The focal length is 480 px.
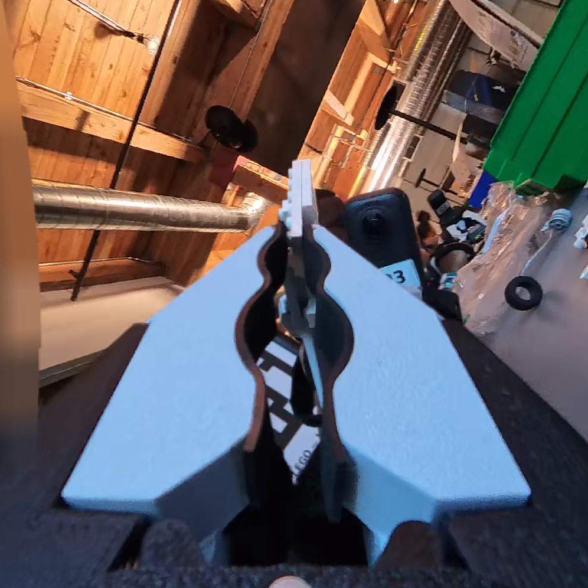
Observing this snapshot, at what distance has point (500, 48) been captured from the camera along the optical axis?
125.3 centimetres

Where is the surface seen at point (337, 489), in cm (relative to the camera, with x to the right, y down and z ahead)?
(0.7, 3.1, 7.6)

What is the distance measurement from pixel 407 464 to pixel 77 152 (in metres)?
3.81

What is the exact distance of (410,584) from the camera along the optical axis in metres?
0.05

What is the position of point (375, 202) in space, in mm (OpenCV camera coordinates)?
(53, -61, 310)

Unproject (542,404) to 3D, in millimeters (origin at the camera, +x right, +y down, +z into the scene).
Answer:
(40, 18, 78)

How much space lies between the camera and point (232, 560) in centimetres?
27.1

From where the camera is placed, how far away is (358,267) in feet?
0.37

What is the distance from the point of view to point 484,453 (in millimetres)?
70

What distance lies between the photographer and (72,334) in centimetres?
310.1

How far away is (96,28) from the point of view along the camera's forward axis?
3.08 meters

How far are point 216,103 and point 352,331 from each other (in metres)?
4.71

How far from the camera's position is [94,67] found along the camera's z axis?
10.512 ft

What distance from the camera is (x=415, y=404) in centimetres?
7.8
